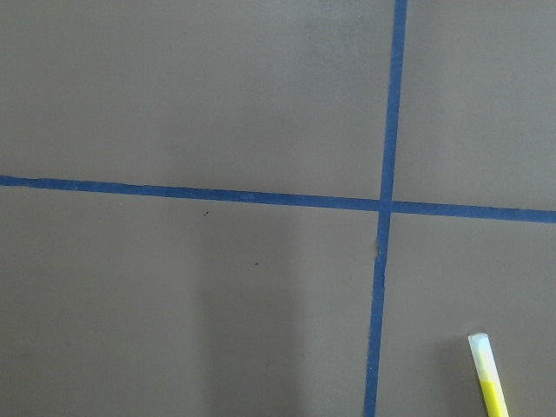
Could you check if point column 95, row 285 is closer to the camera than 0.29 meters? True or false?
False.
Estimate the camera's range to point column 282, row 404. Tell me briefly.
About 0.364 meters.
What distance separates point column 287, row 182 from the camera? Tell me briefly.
0.359 meters from the camera.
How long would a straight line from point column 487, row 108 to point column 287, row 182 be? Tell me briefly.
0.180 meters
